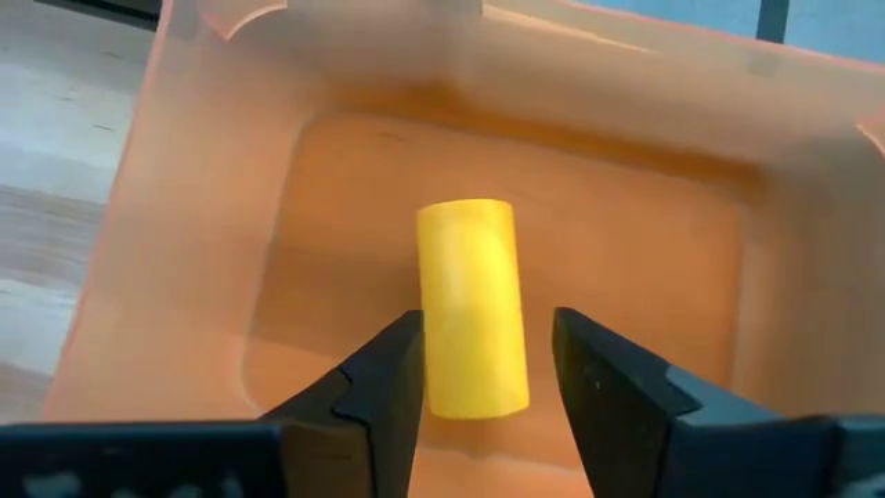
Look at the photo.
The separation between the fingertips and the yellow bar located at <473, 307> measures 0.8 centimeters.
